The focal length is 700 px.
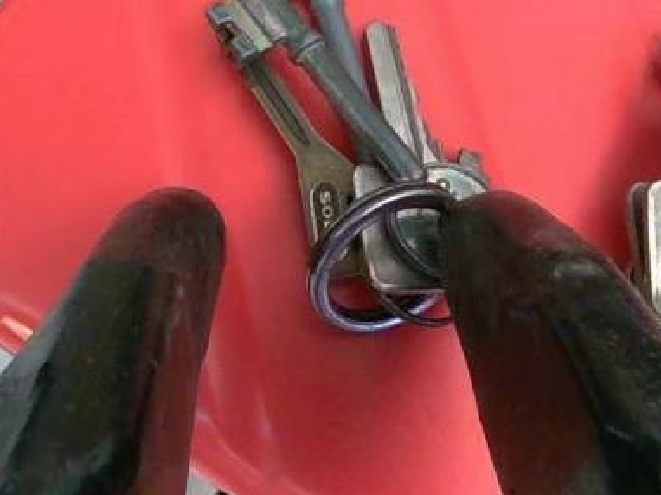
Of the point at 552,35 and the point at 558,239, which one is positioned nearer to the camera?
the point at 558,239

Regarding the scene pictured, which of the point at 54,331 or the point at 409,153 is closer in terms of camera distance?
the point at 54,331

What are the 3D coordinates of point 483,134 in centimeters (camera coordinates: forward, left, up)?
(12.8, -2.8, 2.1)

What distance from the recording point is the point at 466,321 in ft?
0.301

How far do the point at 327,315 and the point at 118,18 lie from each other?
6.6 cm

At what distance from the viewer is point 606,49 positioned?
0.138 meters

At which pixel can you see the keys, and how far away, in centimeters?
(343, 172), 11.3 centimeters

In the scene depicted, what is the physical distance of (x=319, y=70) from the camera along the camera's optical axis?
11.2 cm

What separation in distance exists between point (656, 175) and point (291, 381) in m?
0.078

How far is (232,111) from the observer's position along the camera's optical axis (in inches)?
4.81

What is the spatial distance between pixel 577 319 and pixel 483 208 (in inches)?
1.32

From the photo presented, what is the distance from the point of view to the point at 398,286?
0.333 ft

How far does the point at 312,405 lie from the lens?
10.5 centimetres

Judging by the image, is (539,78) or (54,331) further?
(539,78)

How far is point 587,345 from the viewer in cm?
6.1

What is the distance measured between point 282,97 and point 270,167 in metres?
0.012

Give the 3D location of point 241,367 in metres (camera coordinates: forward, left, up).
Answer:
(0.107, 0.014, -0.018)

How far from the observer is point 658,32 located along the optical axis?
141 millimetres
